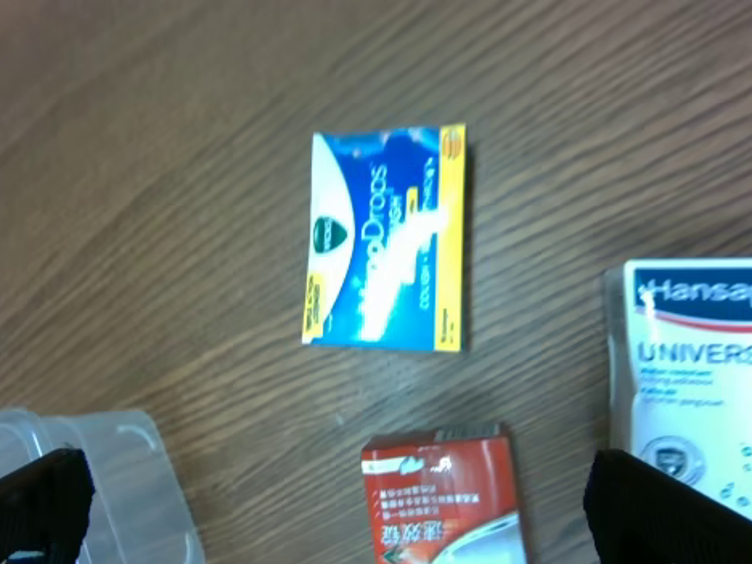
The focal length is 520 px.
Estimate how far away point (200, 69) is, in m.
0.342
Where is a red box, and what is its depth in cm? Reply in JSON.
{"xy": [441, 490], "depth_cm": 24.1}
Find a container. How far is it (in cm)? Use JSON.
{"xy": [140, 543], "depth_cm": 26.0}
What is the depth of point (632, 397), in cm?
21.5
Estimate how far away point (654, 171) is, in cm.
25.4
